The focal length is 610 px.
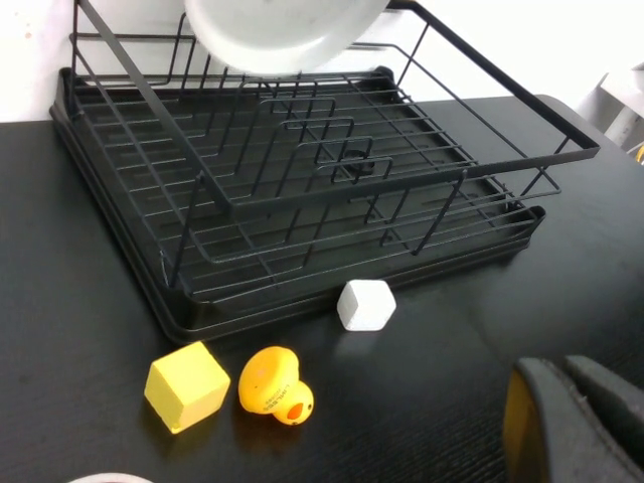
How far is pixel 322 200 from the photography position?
0.402 m

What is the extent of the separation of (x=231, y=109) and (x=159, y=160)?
145mm

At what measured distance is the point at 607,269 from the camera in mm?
708

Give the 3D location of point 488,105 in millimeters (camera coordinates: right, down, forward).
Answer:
(270, -230, 970)

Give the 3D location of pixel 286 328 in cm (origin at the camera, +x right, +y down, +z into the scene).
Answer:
(-2.5, 6.2, 48.1)

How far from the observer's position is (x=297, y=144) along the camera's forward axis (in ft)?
2.203

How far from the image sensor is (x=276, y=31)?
557 mm

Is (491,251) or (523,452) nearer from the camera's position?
(523,452)

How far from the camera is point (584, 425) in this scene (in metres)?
0.085

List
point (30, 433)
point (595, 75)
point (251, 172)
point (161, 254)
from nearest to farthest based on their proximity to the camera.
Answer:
point (30, 433) < point (161, 254) < point (251, 172) < point (595, 75)

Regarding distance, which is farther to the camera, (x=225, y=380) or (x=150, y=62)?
(x=150, y=62)

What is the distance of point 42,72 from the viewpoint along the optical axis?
566mm

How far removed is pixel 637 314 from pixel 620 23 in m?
0.701

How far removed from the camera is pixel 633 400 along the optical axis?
92 mm

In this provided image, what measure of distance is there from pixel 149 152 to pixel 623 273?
21.50 inches

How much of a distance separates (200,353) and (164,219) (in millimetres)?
157

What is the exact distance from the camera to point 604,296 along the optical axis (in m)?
0.664

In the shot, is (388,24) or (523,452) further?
(388,24)

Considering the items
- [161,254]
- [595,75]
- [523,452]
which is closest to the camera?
[523,452]

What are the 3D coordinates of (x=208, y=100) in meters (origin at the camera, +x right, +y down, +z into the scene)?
(-0.123, -0.168, 0.684)

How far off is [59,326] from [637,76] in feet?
4.197

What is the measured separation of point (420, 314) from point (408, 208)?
0.157m

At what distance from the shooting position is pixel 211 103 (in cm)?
68.0
